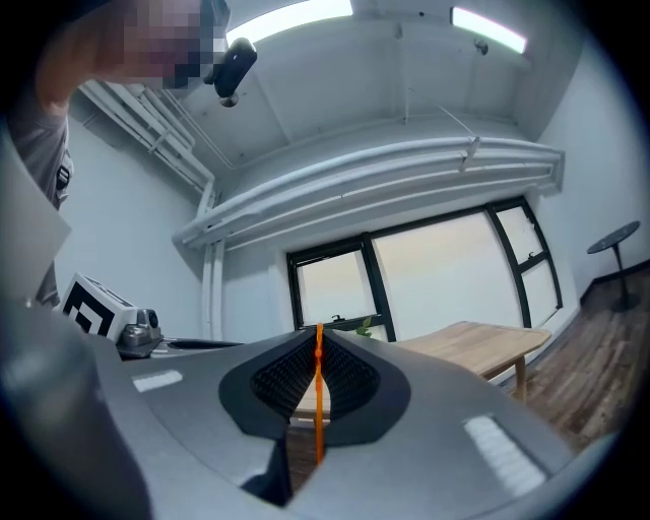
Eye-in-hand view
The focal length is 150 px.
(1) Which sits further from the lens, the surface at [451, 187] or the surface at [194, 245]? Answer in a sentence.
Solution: It's the surface at [194, 245].
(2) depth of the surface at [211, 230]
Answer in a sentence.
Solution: It's roughly 1.35 m from the lens.
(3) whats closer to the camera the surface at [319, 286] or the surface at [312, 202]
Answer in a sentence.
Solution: The surface at [312, 202] is in front.
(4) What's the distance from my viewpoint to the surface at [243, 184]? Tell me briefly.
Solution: Looks like 1.80 m.
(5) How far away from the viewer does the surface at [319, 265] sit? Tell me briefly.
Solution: Estimated at 1.64 m.
